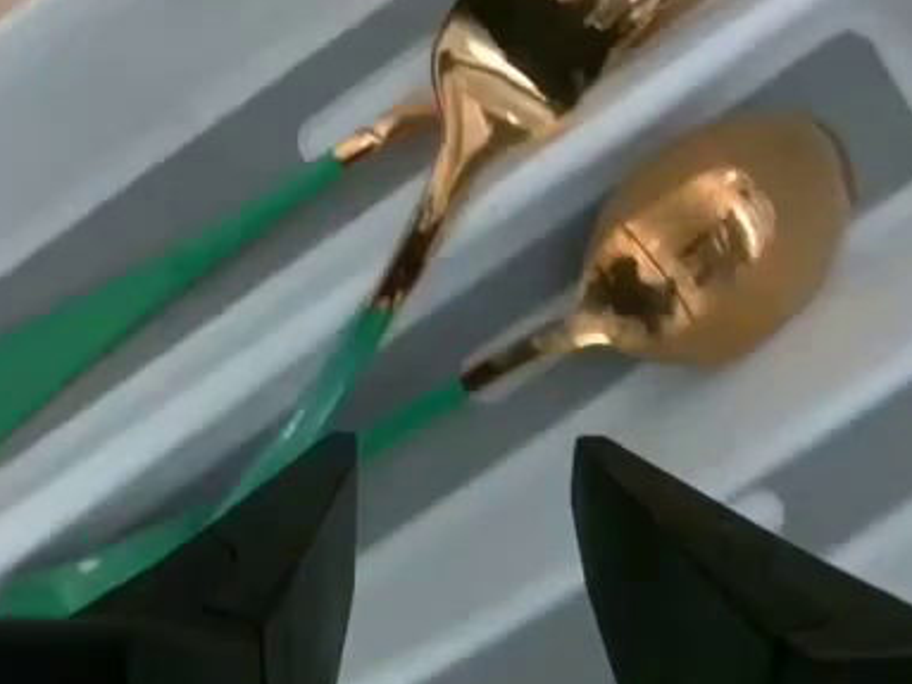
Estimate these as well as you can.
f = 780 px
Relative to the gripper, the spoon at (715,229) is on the right.
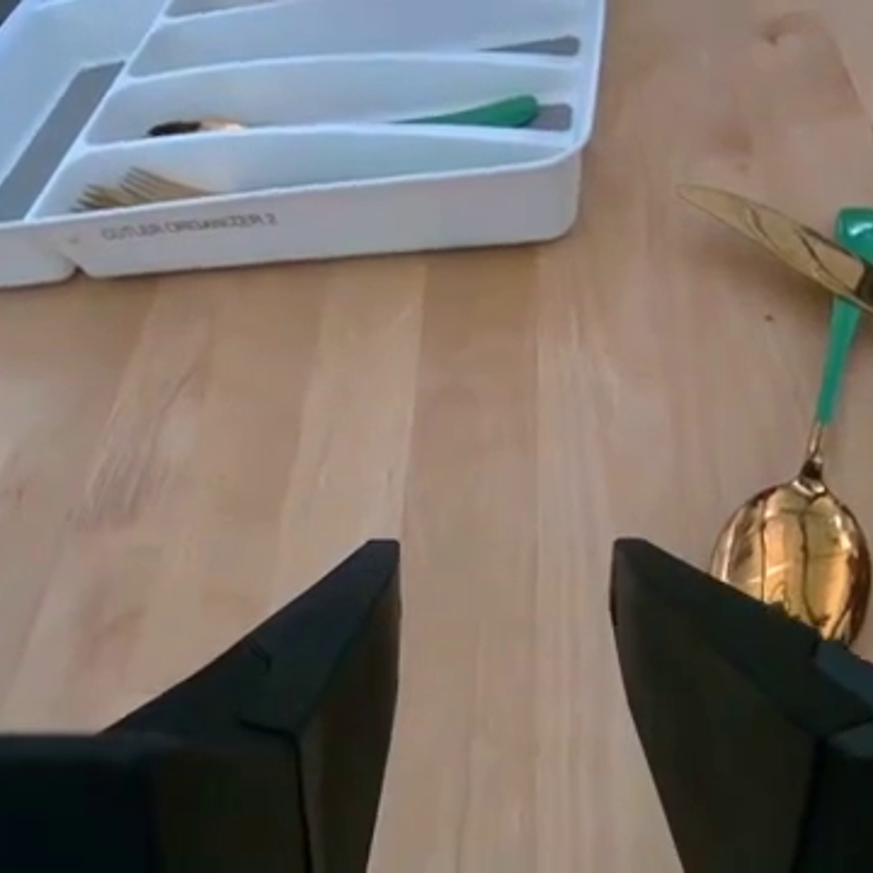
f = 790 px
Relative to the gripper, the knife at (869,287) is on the right.
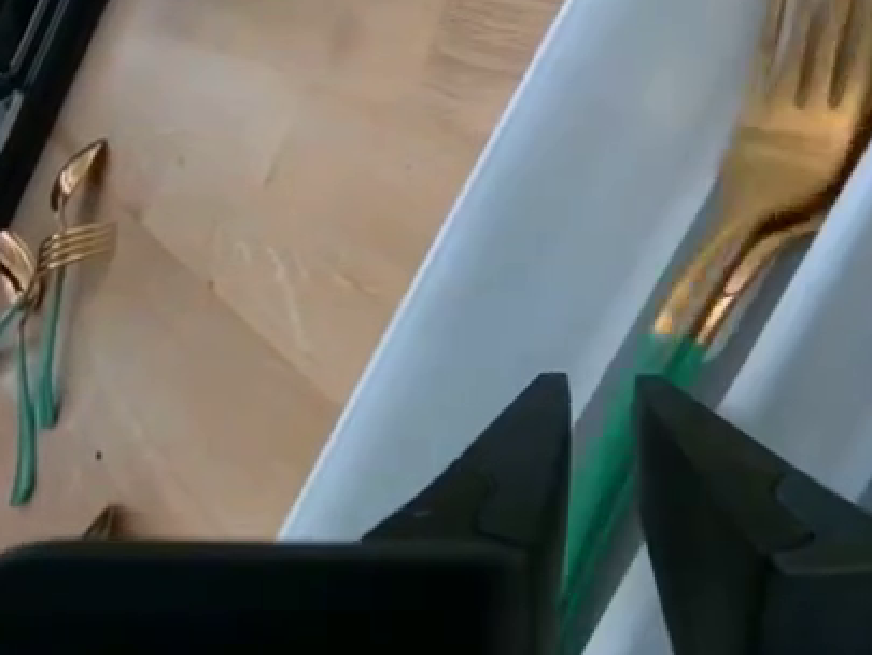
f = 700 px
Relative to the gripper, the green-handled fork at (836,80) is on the right.
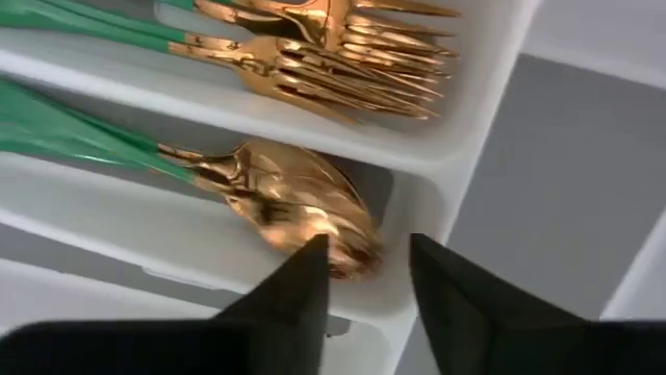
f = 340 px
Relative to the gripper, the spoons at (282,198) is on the left.
